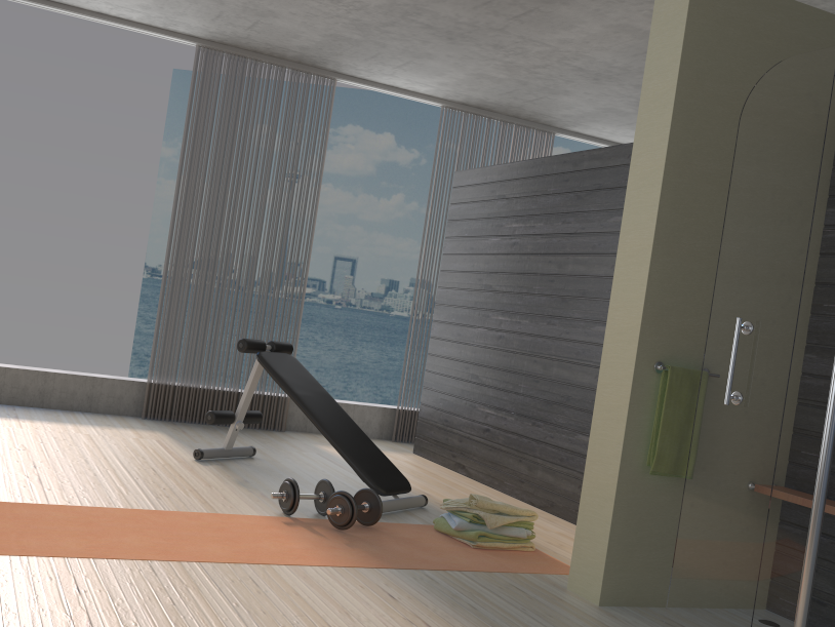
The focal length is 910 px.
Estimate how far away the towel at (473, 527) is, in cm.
438.1
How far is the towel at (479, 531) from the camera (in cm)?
435.8
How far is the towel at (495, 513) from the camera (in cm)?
439.8
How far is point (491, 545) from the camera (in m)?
4.336
